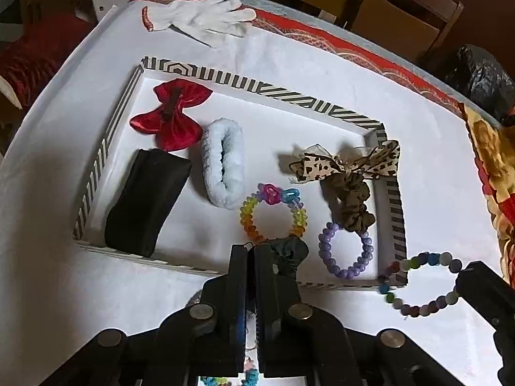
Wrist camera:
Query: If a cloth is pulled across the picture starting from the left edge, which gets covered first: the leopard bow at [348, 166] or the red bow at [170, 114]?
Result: The red bow.
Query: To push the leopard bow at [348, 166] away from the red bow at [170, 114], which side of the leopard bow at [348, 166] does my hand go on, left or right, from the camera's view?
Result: Left.
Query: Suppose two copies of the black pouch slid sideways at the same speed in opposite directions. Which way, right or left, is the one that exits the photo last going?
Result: Right.
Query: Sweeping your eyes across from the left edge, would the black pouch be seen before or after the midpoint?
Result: Before.
